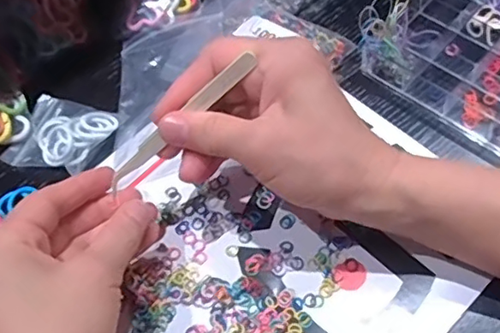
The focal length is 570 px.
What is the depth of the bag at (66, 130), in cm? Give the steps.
Edge pixels: (1, 158), (116, 116)
Physical size ≈ 8.6 cm
Size in pixels = √((116 - 1)² + (158 - 116)²) = 122 px
Depth = focal length × physical size / size in pixels = 570 × 8.6 / 122 = 40.2 cm
